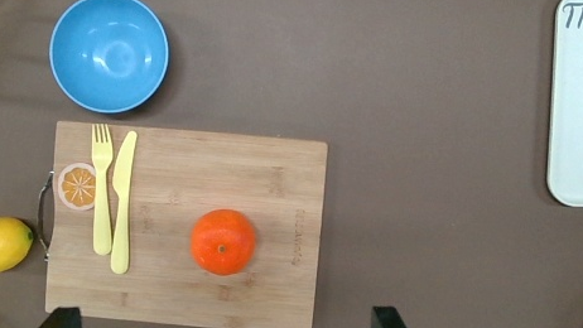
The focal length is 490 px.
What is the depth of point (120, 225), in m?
0.588
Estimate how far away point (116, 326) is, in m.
0.601
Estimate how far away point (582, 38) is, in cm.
58.7
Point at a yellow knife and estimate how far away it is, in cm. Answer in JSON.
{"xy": [121, 178], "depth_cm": 58.6}
